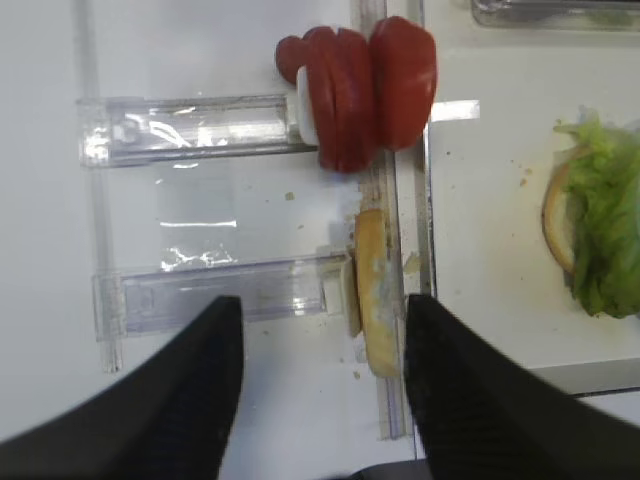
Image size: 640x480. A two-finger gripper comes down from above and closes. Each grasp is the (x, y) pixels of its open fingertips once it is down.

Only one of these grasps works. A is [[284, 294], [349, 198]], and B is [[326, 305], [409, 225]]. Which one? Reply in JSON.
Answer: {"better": "B", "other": "misses"}

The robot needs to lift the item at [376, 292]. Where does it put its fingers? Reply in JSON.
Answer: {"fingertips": [[330, 290], [408, 283]]}

